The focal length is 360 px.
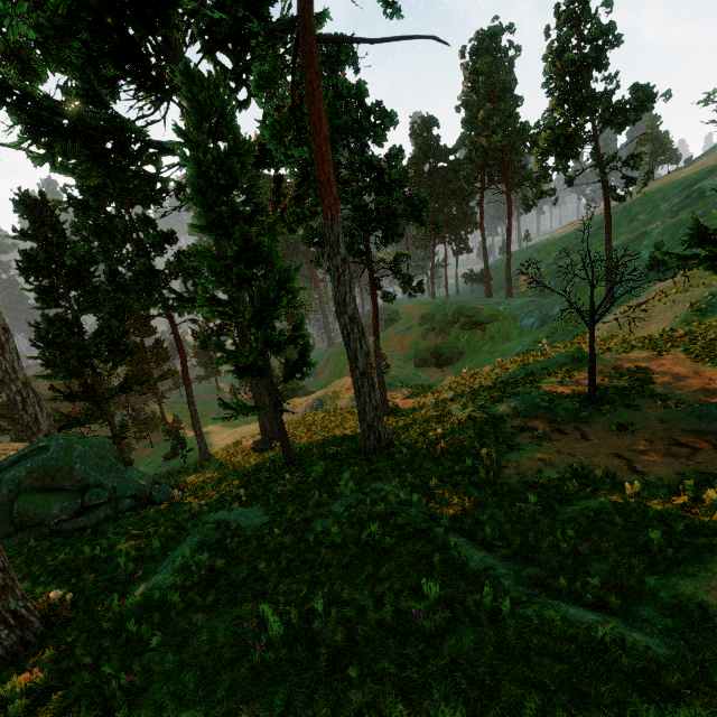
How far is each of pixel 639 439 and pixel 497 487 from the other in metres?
4.79

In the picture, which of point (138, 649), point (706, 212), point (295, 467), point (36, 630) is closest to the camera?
point (138, 649)

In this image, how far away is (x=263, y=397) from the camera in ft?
95.0

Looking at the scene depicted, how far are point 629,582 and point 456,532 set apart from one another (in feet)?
9.46

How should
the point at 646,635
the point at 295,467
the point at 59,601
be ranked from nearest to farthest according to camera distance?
the point at 646,635, the point at 59,601, the point at 295,467

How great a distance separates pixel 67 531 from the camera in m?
13.3

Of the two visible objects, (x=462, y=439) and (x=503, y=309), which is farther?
(x=503, y=309)

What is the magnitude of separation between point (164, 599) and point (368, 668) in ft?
14.0

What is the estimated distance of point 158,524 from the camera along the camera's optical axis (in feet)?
39.6

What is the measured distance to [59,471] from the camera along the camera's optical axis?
14500mm

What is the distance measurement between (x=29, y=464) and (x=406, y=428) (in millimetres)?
15569

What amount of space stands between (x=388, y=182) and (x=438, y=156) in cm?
4355

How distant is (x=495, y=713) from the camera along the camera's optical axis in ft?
11.1

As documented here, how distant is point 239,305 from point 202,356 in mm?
59071

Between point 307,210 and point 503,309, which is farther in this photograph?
point 503,309

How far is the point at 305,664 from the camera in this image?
4352 mm

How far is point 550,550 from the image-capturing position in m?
6.64

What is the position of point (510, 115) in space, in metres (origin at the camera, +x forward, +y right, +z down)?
(45.81, 19.40, -31.00)

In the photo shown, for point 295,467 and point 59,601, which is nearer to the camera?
point 59,601

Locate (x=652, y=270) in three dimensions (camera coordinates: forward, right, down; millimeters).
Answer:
(30125, 24712, -7390)

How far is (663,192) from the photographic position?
51750mm

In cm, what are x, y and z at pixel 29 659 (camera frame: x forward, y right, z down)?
(589, -541, 495)

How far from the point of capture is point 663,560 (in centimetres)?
576
